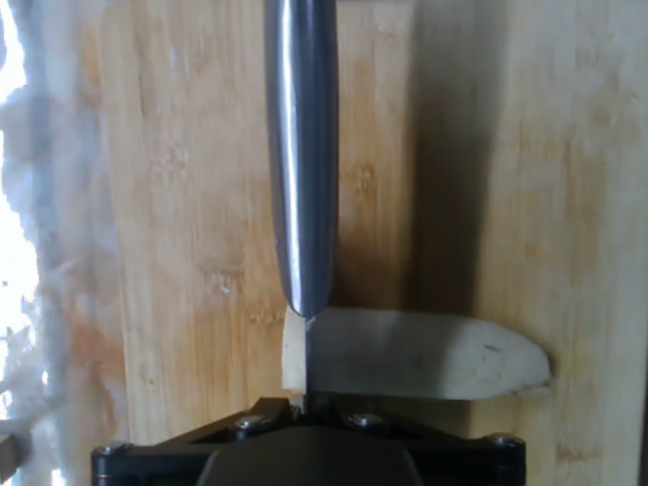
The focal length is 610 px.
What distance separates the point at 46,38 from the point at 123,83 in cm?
4.8

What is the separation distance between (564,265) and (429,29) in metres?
0.115

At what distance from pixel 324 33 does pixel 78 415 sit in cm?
24.8

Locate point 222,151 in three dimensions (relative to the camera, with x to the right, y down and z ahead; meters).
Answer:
(-0.044, -0.039, 0.263)

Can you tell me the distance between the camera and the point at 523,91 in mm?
251

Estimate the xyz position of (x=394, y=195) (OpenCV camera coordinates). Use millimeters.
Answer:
(31, -21, 262)

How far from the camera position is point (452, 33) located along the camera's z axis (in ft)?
0.818

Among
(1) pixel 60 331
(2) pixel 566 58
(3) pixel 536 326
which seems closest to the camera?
(2) pixel 566 58

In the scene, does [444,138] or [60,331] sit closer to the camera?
[444,138]

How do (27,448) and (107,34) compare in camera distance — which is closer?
(107,34)

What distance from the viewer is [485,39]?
0.249 metres

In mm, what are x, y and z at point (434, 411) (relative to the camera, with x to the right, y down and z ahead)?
(50, 76, 279)

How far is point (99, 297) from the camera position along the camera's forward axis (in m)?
0.296

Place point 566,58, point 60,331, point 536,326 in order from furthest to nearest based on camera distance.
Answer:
1. point 60,331
2. point 536,326
3. point 566,58

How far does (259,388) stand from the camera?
0.925 ft

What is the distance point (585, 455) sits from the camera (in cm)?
28.0

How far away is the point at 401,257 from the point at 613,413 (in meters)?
0.118

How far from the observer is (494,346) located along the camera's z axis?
0.862 feet

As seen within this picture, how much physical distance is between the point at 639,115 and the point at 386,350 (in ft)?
0.464

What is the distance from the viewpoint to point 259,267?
10.69 inches

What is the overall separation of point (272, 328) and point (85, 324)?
0.095 metres

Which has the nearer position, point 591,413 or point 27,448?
point 591,413

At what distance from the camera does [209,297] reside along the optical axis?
0.275 meters
